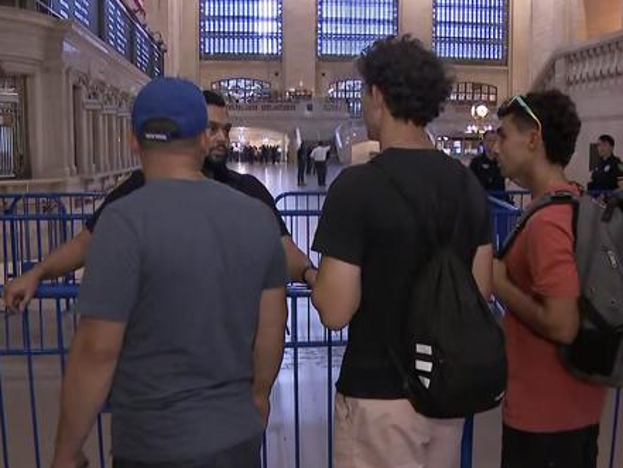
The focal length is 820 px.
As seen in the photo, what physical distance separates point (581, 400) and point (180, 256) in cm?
153

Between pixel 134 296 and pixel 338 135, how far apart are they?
46244mm

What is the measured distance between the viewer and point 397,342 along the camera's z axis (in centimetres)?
241

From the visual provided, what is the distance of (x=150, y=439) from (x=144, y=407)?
0.27 feet

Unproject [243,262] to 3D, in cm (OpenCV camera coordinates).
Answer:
(-18, 7, 218)

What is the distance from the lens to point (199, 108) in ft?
7.23

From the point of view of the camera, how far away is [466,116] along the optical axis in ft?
185

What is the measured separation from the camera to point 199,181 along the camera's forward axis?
2192mm

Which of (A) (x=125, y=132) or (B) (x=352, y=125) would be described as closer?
(A) (x=125, y=132)

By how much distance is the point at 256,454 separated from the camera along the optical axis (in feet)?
7.55

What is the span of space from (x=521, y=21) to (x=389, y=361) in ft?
242

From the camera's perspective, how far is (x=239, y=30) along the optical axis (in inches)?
2814

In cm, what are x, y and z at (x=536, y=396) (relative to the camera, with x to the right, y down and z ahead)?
(77, 56, 276)

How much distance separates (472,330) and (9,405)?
479 cm

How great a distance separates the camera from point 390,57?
2.44 meters

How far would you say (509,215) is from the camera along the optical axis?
8.35 meters

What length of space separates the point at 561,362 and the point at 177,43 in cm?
5861

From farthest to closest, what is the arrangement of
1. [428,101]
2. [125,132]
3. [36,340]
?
[125,132] > [36,340] > [428,101]

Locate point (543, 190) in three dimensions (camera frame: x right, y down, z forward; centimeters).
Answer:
(82, -16, 286)

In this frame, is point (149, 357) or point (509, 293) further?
point (509, 293)

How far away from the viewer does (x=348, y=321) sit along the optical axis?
2403 mm

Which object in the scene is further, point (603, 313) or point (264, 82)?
point (264, 82)

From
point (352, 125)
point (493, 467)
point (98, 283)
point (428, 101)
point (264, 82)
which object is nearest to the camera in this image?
point (98, 283)
